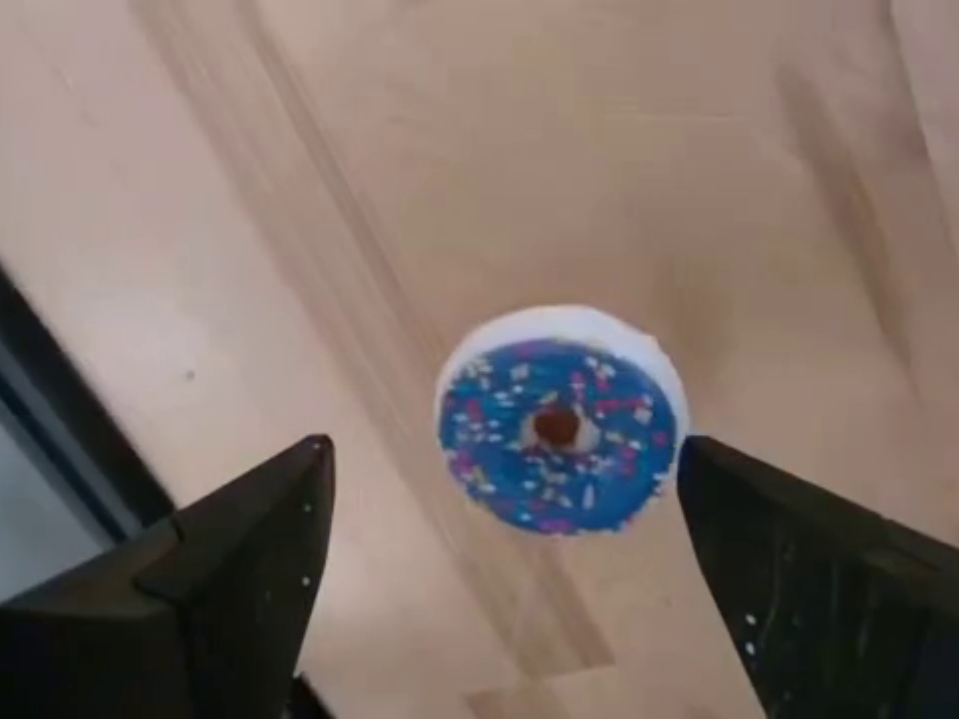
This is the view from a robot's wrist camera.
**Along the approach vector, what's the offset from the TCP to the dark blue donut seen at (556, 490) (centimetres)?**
Close to 1.3 centimetres.

